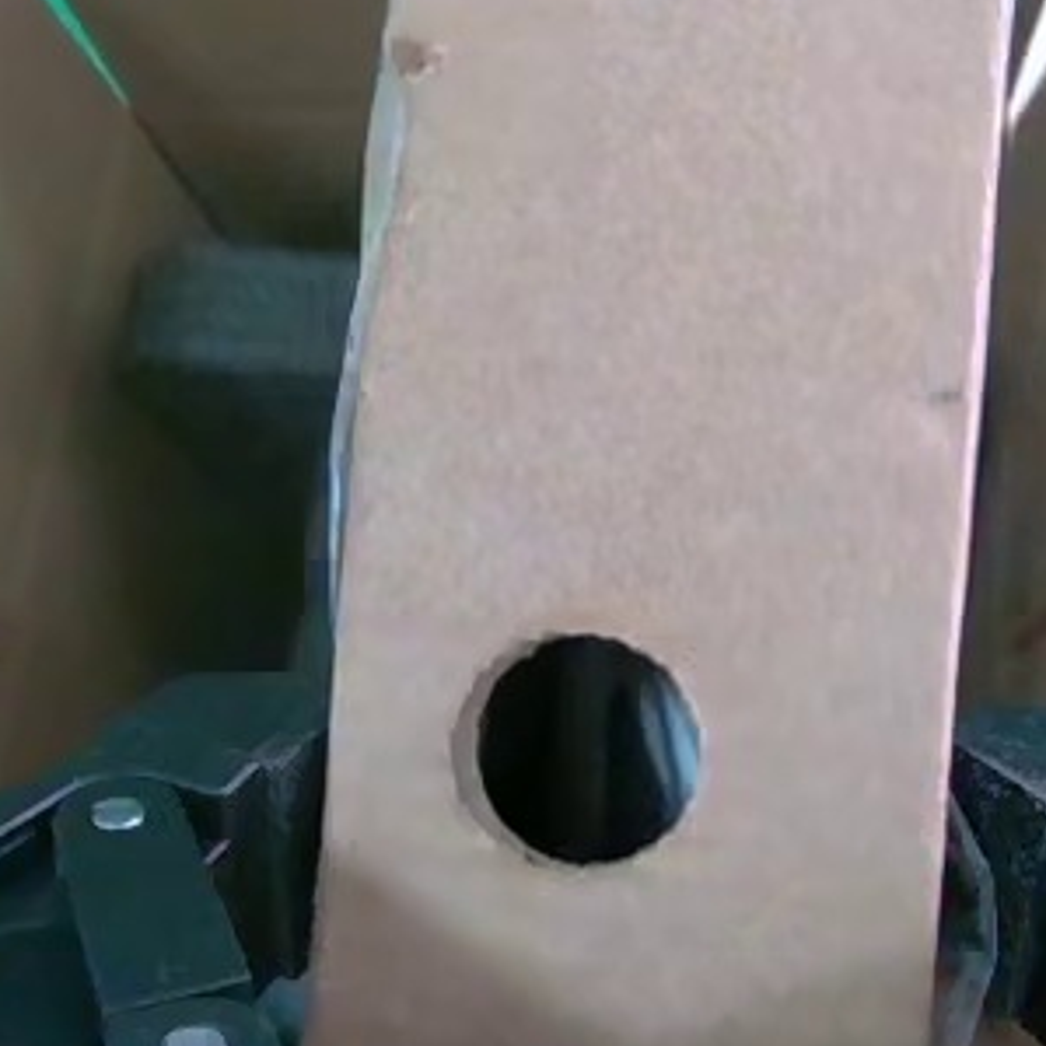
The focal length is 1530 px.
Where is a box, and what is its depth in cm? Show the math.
Location: (662, 351)
Opposite edges: (348, 479), (968, 526)
Size in the image = √((968 − 348)² + (526 − 479)²) = 622 px
Actual size ≈ 4.8 cm
Distance = focal length × actual size / size in the image = 1530 × 4.8 / 622 = 11.8 cm
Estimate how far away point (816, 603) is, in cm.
11.7
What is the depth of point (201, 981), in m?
0.09
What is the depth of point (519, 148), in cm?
12.0
